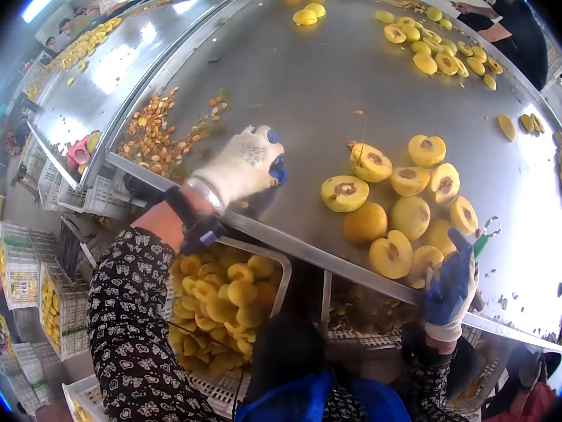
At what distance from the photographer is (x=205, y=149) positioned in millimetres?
392

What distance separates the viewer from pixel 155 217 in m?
0.216

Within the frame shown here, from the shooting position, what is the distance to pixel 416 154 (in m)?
0.307

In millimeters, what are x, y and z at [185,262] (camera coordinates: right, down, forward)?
(-262, 140, 541)

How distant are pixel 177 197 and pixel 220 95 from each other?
11.89 inches

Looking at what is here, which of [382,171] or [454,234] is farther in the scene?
[382,171]

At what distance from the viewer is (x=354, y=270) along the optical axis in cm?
27.8

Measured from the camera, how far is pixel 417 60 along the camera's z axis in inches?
14.56

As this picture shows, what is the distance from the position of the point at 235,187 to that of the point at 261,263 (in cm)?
29.8

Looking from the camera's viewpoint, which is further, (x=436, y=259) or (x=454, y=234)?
(x=436, y=259)

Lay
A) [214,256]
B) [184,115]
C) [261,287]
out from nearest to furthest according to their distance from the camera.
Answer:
[184,115], [261,287], [214,256]

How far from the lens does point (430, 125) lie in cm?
36.9

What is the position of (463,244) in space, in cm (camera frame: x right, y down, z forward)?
(24.2, 4.2, 20.8)

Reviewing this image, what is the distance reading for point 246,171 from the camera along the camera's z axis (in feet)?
0.889

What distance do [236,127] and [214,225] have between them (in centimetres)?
21.8

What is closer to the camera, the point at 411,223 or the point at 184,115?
the point at 411,223

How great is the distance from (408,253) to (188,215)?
0.302 metres

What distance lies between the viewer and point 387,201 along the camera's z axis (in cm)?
36.4

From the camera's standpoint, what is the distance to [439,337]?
0.674 feet

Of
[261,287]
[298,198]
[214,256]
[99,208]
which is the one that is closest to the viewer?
[298,198]

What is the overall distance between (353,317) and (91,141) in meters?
0.897

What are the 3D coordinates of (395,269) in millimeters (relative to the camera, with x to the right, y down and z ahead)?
(166, 83, 272)

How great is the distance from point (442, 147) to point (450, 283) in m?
0.235
